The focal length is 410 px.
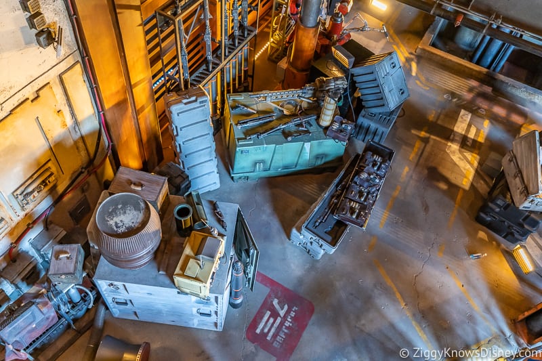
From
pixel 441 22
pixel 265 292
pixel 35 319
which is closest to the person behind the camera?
pixel 35 319

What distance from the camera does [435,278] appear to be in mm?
7863

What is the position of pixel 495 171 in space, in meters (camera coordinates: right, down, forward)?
(5.27, -0.21, 9.62)

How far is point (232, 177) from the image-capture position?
28.3 ft

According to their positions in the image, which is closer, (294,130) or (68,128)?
(68,128)

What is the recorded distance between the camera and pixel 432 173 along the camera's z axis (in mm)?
9445

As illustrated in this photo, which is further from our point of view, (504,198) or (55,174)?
(504,198)

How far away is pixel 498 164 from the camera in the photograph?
9773 mm

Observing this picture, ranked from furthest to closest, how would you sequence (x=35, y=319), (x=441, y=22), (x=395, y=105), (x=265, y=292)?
(x=441, y=22) > (x=395, y=105) > (x=265, y=292) > (x=35, y=319)

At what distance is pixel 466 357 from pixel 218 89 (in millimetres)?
7012

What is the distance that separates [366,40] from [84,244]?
9.77 meters

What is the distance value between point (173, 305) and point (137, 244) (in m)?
1.43

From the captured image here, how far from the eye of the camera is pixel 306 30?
29.7 ft

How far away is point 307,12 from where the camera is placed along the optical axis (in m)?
8.78

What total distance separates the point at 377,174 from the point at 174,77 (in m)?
4.21

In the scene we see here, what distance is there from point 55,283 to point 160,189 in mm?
2037

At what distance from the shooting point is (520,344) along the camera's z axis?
7172 millimetres

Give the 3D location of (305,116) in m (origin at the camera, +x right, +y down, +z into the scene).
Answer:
(0.72, -1.35, 8.59)

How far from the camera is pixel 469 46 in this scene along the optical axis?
500 inches

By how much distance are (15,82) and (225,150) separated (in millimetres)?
4516

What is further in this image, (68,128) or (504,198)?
(504,198)

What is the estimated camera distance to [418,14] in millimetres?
13391

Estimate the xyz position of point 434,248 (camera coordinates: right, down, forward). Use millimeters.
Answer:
(3296, 1379, 8258)
